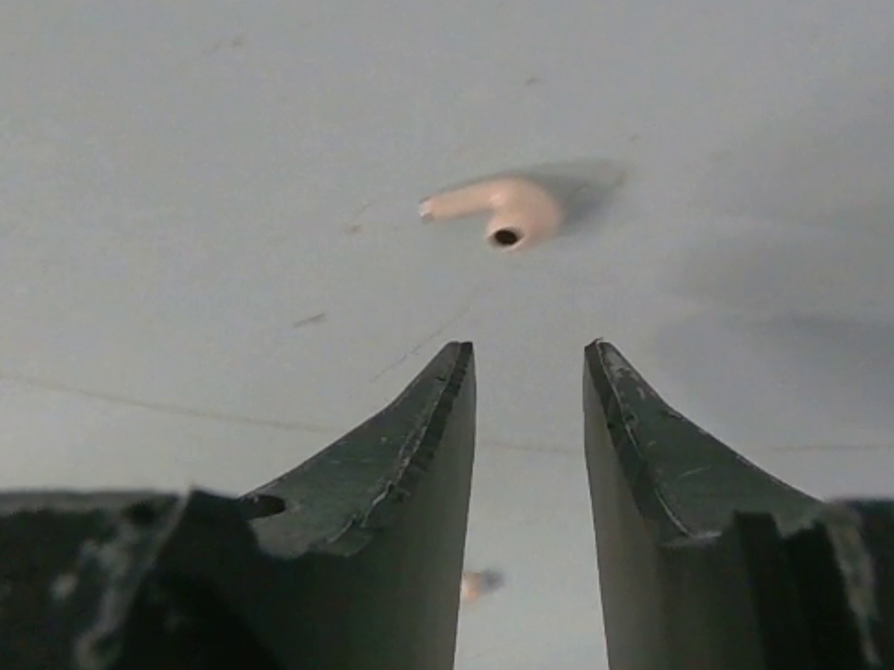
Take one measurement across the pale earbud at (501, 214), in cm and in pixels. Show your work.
Actual size ≈ 3.3 cm
Endpoints: (422, 214), (561, 214)
Size in the image = 561 - 422 = 139 px
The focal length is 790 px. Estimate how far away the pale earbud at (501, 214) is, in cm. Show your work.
Depth = focal length * actual size / size in the image = 790 * 3.3 / 139 = 18.8 cm
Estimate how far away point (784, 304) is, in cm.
18.9
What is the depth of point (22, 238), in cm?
19.5
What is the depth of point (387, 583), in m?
0.06
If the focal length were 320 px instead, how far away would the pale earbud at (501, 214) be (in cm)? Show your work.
Depth = focal length * actual size / size in the image = 320 * 3.3 / 139 = 7.6 cm
